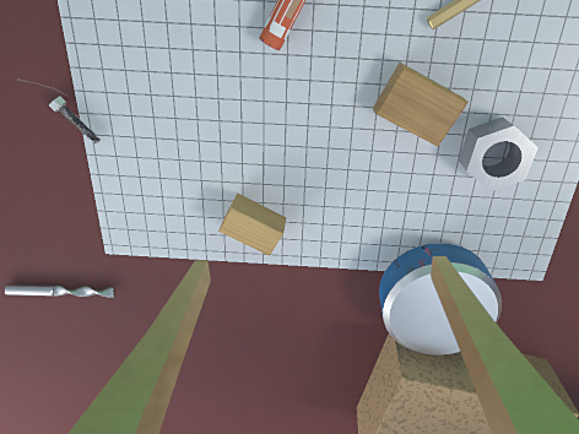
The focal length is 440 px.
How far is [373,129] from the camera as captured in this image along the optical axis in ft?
0.959

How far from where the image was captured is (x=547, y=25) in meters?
0.255

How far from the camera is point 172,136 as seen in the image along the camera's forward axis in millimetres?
305

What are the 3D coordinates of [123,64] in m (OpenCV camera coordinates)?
(-0.105, -0.097, 0.285)

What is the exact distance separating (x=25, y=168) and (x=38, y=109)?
4.8 centimetres

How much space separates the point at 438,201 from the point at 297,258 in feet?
0.372

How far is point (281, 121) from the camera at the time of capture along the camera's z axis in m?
0.295

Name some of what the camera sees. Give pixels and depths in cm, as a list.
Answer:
- box [429, 407]: 33.2 cm
- block [418, 104]: 26.6 cm
- nut [504, 168]: 28.7 cm
- can [420, 299]: 31.2 cm
- bolt [72, 118]: 29.8 cm
- battery [290, 3]: 24.8 cm

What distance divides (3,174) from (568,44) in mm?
389

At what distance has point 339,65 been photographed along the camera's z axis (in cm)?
27.5

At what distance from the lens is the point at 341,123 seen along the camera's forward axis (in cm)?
29.2

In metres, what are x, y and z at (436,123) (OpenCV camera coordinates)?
(0.091, -0.058, 0.271)

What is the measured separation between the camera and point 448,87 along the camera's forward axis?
276mm

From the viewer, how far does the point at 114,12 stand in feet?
0.889
